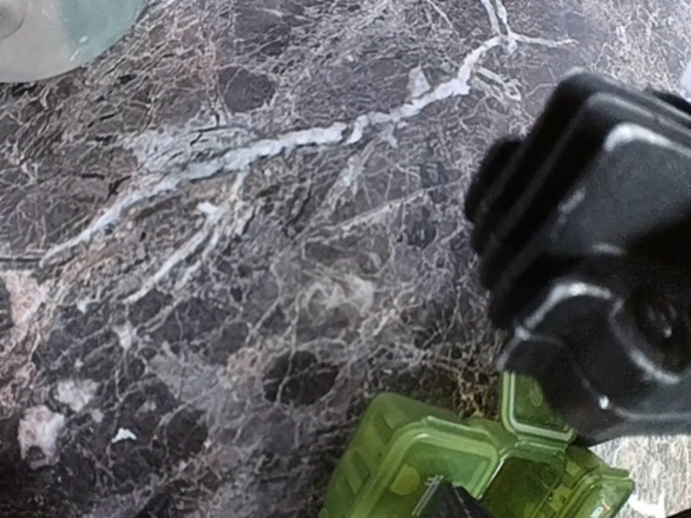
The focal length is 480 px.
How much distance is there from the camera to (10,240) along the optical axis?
0.10 metres

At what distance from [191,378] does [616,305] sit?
10.2cm

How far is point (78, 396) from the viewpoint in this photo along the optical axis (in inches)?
3.99

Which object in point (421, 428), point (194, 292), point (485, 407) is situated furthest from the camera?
point (485, 407)

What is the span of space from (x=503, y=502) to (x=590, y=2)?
0.794ft

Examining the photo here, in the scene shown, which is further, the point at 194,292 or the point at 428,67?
the point at 428,67

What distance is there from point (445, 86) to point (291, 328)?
0.10 meters

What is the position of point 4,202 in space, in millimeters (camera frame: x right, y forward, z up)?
(-90, 103, 15)

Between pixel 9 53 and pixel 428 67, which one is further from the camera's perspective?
pixel 428 67

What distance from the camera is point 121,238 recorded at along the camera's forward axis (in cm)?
11.3

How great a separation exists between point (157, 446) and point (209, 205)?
64 mm

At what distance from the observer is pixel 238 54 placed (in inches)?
5.29

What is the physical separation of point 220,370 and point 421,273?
63 millimetres

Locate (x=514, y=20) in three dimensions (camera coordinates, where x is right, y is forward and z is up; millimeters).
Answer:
(75, 181, 103)

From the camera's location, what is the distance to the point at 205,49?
131 millimetres

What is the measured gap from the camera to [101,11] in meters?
0.10

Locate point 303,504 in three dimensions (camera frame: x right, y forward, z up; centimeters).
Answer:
(-1.0, 11.4, -6.5)

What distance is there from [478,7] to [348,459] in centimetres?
17.5

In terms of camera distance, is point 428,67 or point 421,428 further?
point 428,67

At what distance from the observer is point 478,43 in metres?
0.17

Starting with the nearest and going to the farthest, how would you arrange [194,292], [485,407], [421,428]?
1. [421,428]
2. [194,292]
3. [485,407]

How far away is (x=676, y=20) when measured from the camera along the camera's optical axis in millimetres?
252

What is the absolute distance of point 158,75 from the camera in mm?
125
